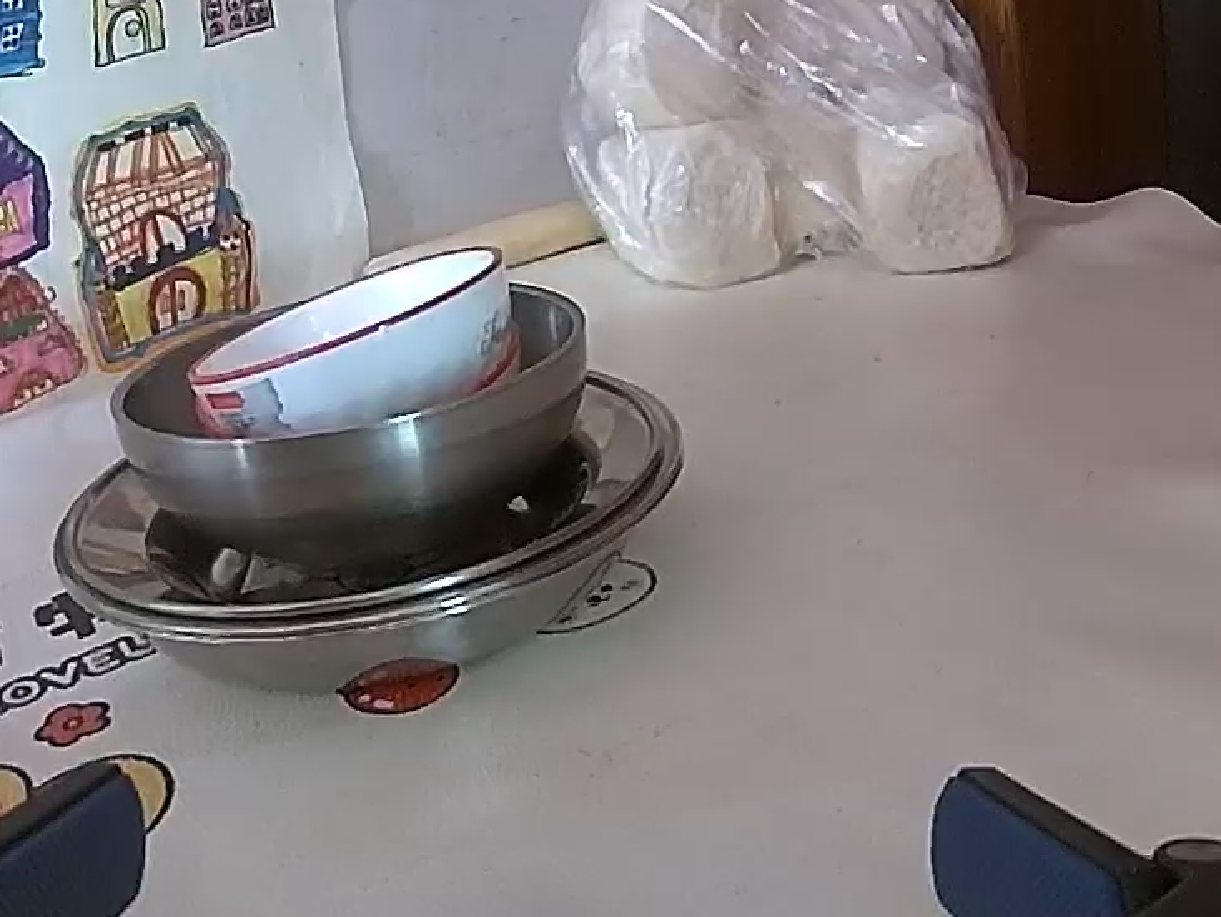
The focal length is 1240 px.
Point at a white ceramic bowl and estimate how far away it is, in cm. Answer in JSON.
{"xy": [358, 356], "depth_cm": 28.4}
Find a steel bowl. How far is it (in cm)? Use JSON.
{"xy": [358, 448], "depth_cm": 28.0}
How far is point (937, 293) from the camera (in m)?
0.50
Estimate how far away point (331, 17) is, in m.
0.54
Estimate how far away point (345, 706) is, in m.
0.28
